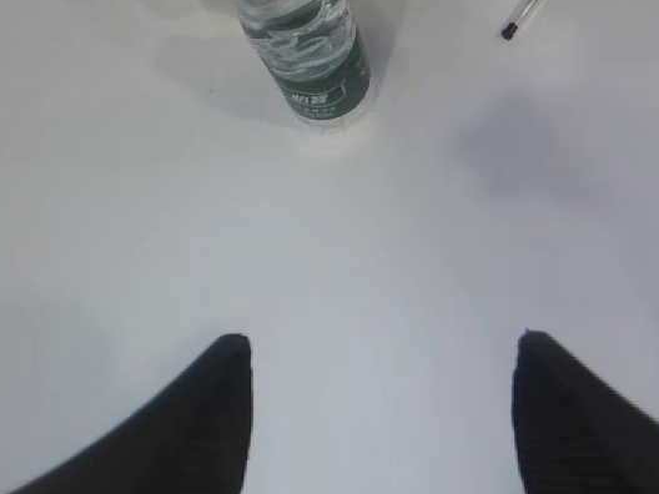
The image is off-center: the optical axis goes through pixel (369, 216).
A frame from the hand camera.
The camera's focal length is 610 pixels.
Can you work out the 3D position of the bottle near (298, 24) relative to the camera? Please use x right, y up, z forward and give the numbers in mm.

(-35, 96, 305)

